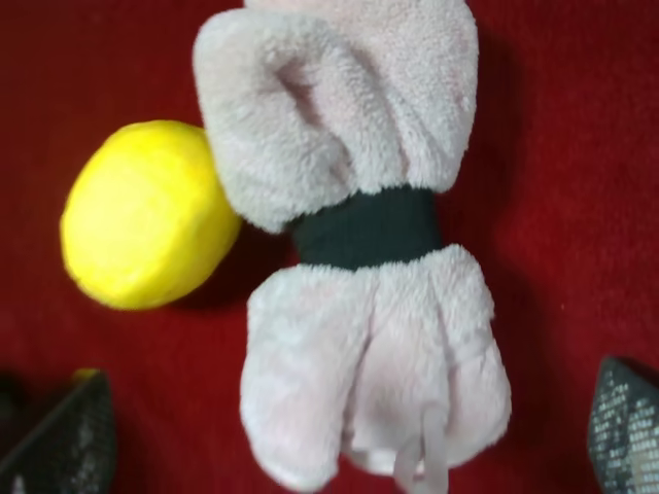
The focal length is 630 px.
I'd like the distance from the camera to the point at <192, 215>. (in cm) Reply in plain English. Roughly 22.7 cm from the viewpoint.
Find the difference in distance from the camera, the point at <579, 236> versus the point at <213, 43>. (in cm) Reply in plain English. 8.9 cm, approximately.
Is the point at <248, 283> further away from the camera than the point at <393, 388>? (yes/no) yes
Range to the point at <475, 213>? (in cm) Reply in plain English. The depth is 27.8 cm.
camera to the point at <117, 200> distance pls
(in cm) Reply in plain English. Looks like 22.6 cm.
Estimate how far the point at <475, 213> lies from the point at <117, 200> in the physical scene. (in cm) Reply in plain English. roughly 15.0 cm
